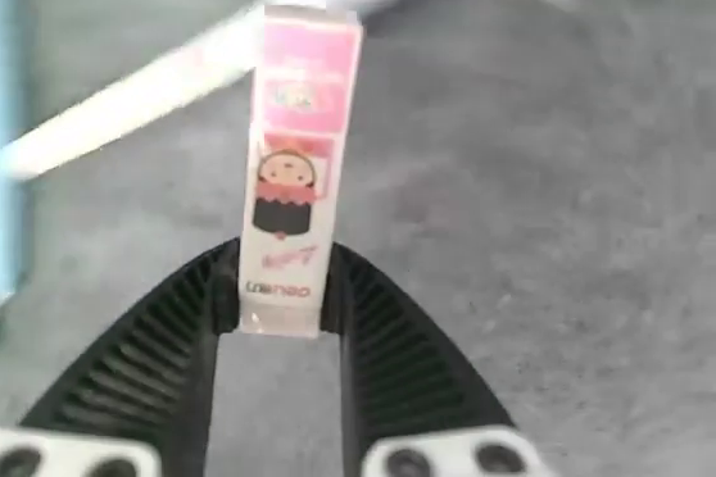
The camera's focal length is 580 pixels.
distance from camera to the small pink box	9 centimeters
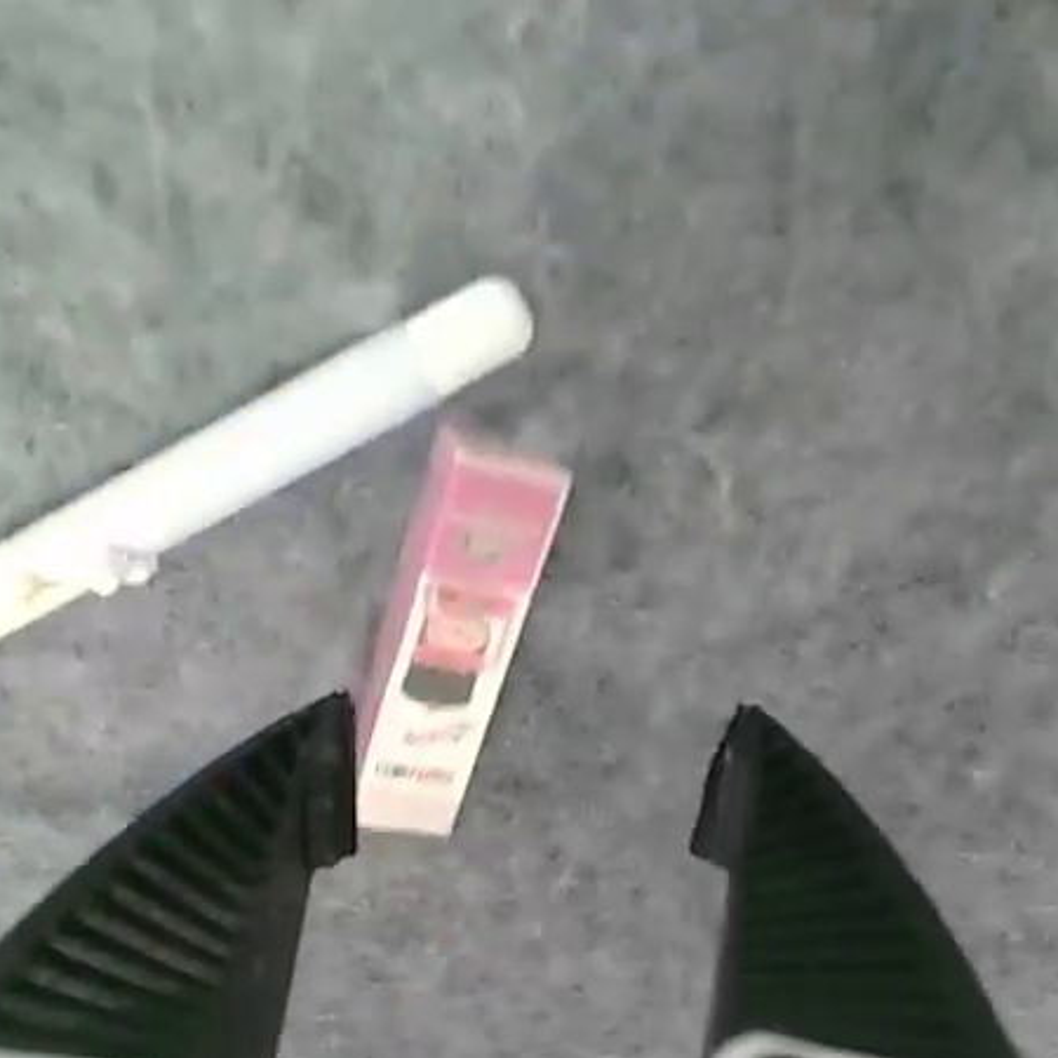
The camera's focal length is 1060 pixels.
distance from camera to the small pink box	15 centimeters
